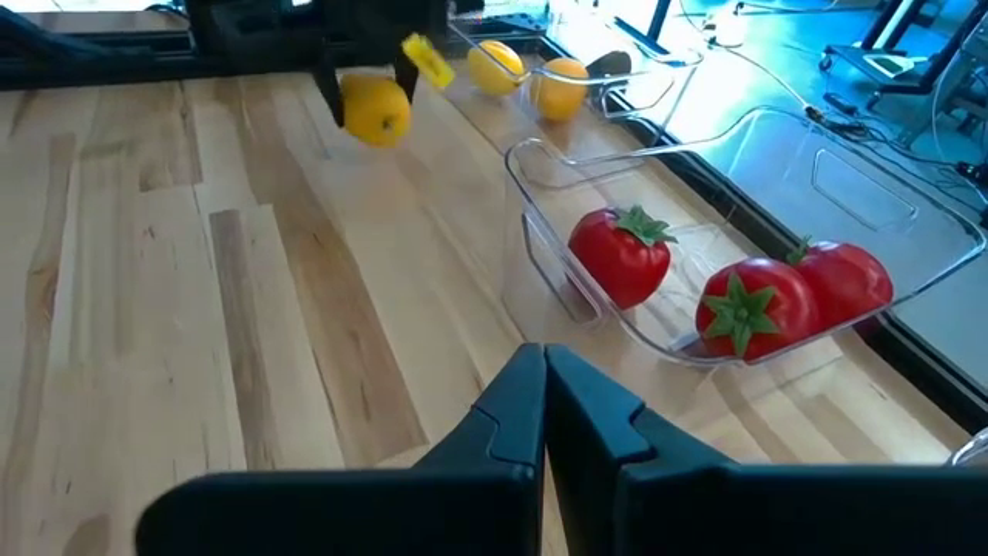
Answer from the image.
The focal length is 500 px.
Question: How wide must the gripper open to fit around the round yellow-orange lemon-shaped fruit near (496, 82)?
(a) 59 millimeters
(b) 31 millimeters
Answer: a

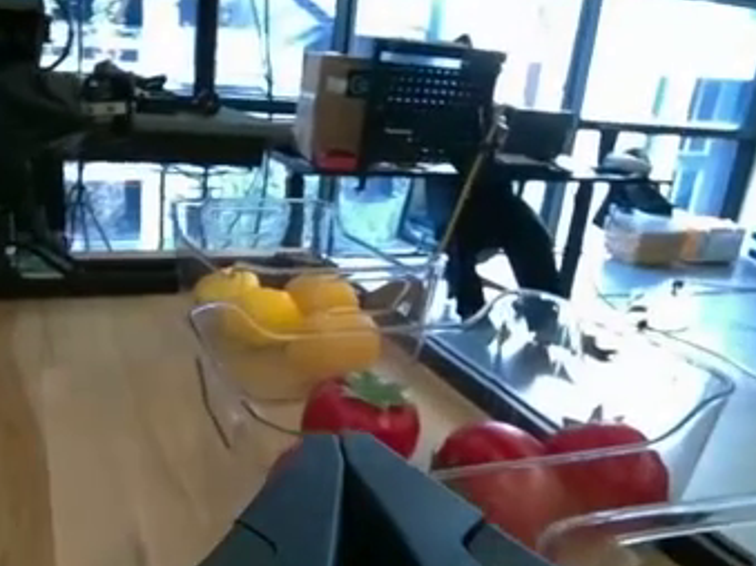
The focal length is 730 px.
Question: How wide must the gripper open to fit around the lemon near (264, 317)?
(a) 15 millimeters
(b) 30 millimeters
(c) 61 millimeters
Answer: c

